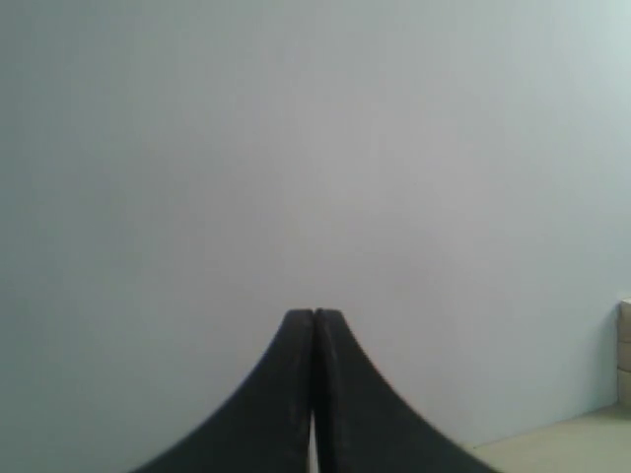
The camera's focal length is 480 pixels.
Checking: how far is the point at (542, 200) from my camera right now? around 0.909 meters
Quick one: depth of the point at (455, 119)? around 0.833 meters
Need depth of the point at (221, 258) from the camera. around 0.743 meters
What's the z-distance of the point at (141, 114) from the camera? around 0.684 meters
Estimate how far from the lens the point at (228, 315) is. around 0.754 meters
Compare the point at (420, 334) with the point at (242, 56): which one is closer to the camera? the point at (242, 56)
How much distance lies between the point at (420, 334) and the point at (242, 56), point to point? around 0.556 meters
